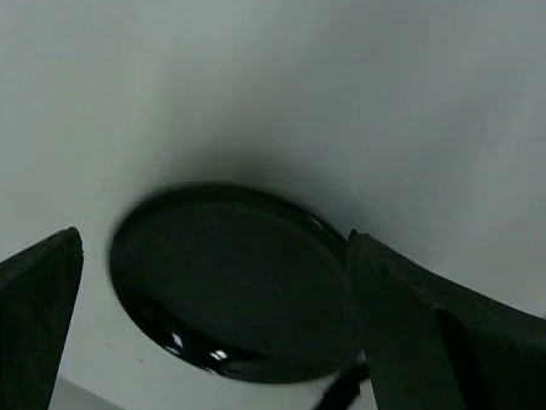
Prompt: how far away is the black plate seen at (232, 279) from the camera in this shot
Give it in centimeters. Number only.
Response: 27.3

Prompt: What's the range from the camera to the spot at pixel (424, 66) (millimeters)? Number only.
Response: 191

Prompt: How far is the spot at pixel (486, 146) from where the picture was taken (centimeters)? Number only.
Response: 20.6

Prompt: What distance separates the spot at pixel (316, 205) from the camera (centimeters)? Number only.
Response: 24.0

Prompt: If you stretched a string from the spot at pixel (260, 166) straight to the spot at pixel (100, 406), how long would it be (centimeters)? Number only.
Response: 38.7

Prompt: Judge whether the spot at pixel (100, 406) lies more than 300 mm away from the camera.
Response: yes

